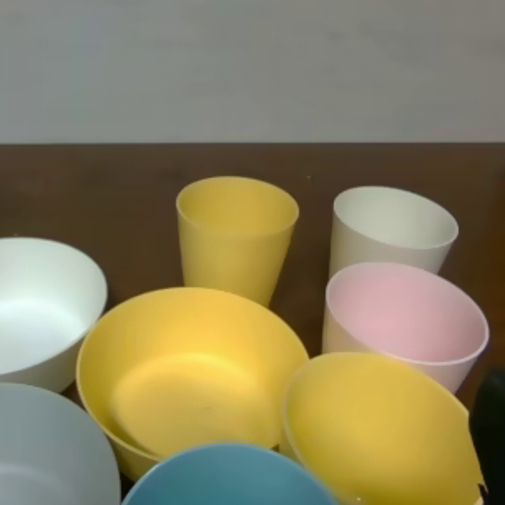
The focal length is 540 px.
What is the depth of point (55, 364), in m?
0.277
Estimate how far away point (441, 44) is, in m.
0.629
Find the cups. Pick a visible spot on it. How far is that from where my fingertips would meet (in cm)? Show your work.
Where the fingertips would meet: at (205, 406), depth ≈ 9.5 cm
Cups: at (236, 236), depth ≈ 31.1 cm
Ahead = object depth − fingertip depth = 31.1 − 9.5 = 21.6 cm
Right of the fingertips ≈ 1.8 cm
Down from the fingertips ≈ -1.9 cm
Distance = √(ahead² + right² + down²) = √(21.6² + 1.8² + (-1.9)²) = 21.8 cm
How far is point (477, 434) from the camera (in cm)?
9.3
